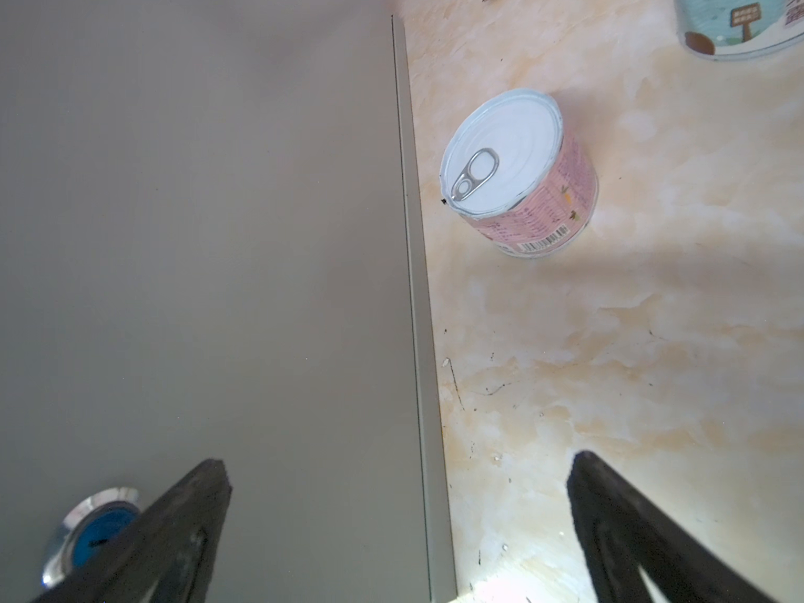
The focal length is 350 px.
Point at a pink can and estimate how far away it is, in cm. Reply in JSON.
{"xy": [518, 176], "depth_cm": 18.6}
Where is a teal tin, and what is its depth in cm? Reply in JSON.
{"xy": [745, 14], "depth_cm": 16.8}
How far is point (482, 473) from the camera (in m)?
0.207
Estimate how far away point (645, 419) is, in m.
0.165
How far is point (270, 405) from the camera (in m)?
0.156
